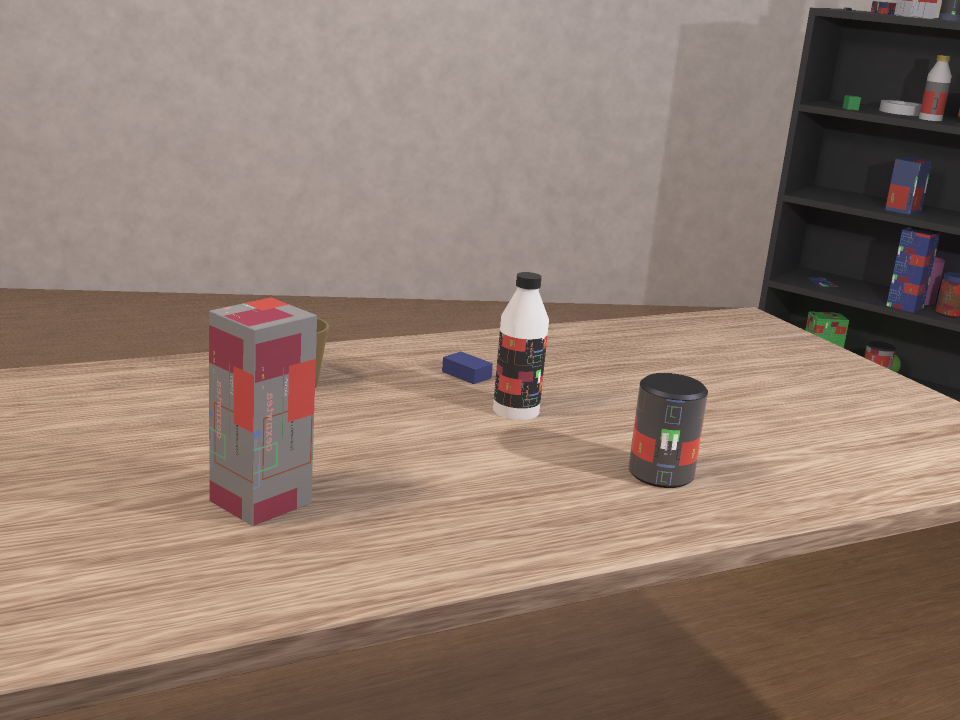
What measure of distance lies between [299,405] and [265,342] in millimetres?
85

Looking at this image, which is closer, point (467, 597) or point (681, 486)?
point (467, 597)

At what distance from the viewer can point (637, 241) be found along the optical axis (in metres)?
4.361

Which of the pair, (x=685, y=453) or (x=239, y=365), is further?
(x=685, y=453)

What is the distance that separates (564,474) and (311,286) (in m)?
3.081

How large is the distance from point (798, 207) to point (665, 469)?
2059mm

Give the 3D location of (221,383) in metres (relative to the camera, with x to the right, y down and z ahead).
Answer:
(-0.244, 0.022, 1.061)

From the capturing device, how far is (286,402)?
106.4cm

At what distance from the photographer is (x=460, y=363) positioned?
1485 millimetres

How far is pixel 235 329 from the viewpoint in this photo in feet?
3.373

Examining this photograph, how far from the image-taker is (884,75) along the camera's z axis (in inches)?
116.87

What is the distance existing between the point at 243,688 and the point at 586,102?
108.43 inches

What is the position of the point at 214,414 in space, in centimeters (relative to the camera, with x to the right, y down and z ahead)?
(-25.5, 5.2, 107.9)

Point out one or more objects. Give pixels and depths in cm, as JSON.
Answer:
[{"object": "bottle", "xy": [521, 351], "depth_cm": 134.7}, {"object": "block", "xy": [467, 367], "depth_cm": 147.7}]

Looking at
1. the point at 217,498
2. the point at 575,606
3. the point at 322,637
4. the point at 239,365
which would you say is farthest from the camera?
the point at 575,606

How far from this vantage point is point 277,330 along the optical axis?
103.0cm

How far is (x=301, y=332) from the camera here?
105.3 centimetres

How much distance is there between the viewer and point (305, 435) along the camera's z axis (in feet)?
3.597
